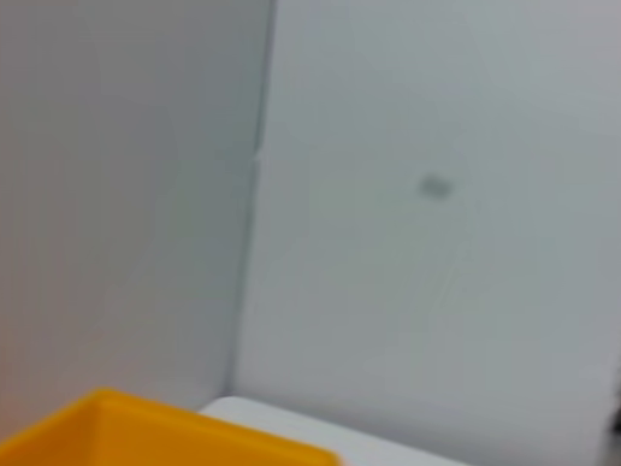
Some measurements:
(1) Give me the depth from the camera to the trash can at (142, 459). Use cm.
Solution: 51.2 centimeters.
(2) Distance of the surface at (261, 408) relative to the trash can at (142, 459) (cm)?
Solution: 29.2 centimeters.
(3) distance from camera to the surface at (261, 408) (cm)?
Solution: 79.5 centimeters.
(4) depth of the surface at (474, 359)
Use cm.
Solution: 75.0 centimeters.
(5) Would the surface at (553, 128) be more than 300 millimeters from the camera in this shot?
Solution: Yes.
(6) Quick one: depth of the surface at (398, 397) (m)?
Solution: 0.782 meters.
